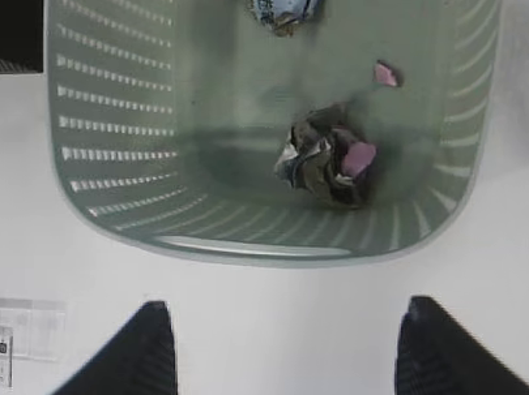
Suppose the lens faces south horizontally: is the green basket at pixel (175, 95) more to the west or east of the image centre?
east

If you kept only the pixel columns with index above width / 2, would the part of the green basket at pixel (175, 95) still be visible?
no

